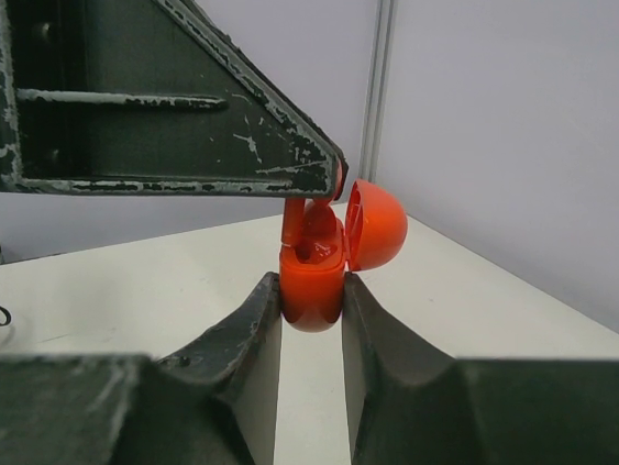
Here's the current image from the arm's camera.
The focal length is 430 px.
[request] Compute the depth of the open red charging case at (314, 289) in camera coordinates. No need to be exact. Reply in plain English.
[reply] Relative to the camera, the open red charging case at (314, 289) sits at a depth of 0.12 m.
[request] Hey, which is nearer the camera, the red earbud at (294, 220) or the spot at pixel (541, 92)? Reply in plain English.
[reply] Between the red earbud at (294, 220) and the spot at pixel (541, 92), the one closer to the camera is the red earbud at (294, 220).
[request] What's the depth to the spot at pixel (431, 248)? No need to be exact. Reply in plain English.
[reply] The z-distance from the camera to the spot at pixel (431, 248) is 0.75 m.
